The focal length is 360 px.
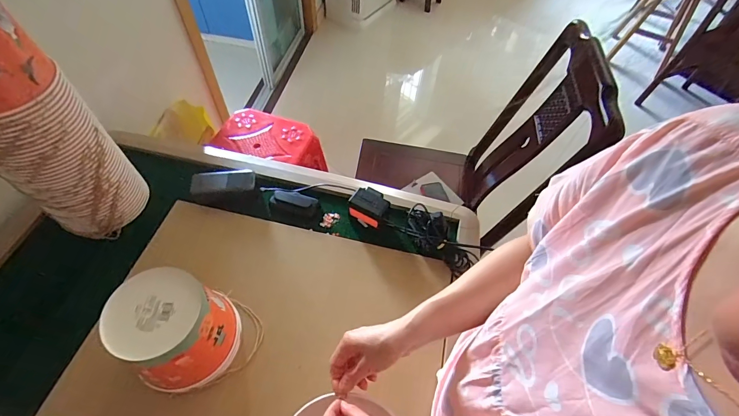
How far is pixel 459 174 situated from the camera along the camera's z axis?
1356 mm

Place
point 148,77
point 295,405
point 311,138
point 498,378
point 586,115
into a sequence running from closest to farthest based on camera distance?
1. point 498,378
2. point 295,405
3. point 586,115
4. point 311,138
5. point 148,77

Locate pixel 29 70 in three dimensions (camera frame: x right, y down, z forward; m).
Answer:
(-0.472, -0.190, 0.498)

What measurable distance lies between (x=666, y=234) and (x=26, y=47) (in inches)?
30.12

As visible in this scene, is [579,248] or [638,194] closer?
[638,194]

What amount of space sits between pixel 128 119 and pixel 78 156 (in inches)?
32.32

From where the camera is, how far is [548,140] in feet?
2.928

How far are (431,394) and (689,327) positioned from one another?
1.496 ft

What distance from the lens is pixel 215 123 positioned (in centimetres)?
151.5

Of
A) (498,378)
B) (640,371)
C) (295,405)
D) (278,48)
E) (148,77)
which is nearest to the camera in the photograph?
(640,371)

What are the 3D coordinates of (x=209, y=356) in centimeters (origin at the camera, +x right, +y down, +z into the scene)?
(-23.7, 22.0, 53.1)

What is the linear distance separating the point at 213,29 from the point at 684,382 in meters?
2.898

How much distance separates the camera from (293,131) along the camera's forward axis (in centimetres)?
113.8

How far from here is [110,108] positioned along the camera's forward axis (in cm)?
123.0

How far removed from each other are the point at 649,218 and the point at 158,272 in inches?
22.86

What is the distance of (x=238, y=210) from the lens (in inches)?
30.22

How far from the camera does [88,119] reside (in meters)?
0.612

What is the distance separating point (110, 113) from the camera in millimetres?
1238

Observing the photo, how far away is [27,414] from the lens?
59.3 cm

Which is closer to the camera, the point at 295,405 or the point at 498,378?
the point at 498,378

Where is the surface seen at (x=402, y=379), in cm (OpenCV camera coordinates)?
(5.5, 28.6, 60.0)

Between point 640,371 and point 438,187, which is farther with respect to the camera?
point 438,187

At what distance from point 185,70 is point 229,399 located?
3.955 feet
